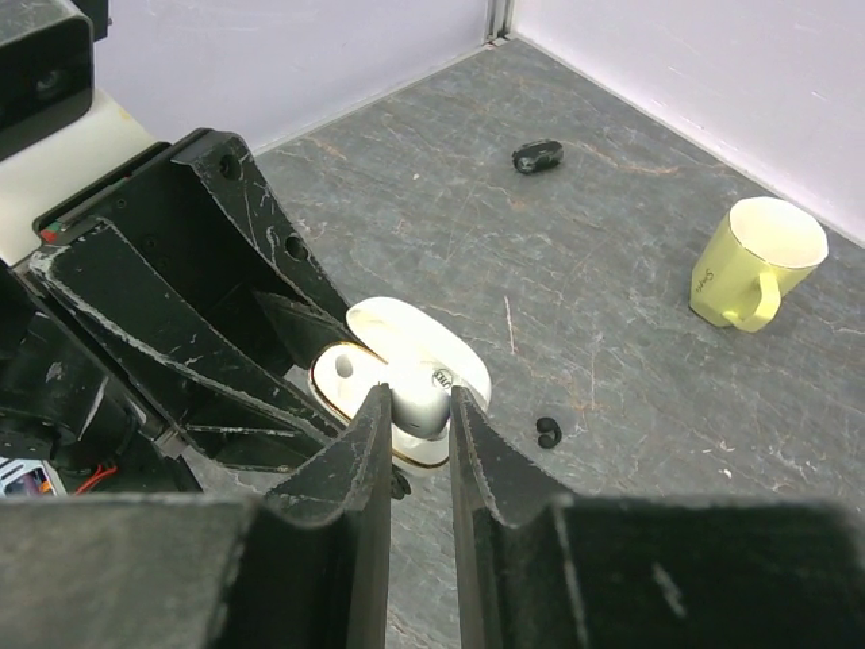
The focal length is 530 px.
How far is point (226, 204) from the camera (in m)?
0.165
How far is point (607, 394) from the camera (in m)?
0.488
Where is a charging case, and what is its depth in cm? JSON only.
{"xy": [398, 334], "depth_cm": 16.6}
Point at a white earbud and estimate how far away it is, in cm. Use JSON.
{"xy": [422, 402], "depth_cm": 15.8}
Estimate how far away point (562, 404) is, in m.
0.481
